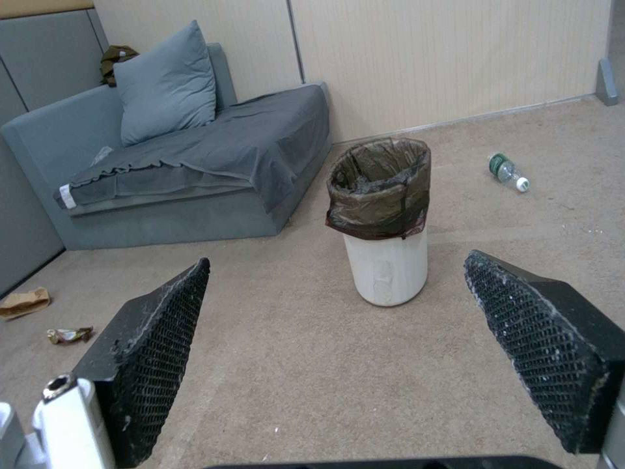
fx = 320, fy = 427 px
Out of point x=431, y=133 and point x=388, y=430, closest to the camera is point x=388, y=430.
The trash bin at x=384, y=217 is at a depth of 66.9 centimeters.
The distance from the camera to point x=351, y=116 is 169.1 centimeters.
